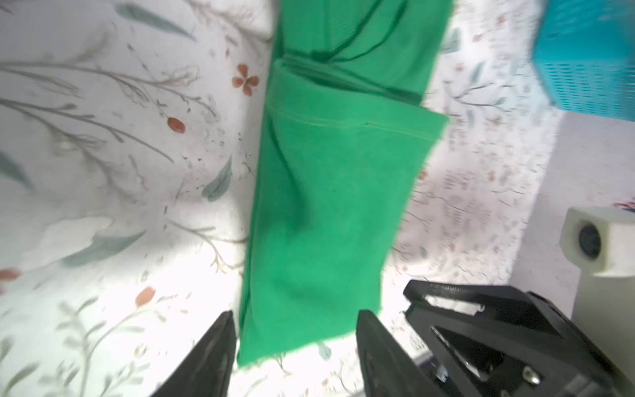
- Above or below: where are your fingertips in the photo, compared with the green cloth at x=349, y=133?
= below
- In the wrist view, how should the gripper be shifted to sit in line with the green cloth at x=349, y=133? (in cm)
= right 2.9; up 6.2
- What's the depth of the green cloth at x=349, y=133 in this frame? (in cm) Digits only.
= 12.3
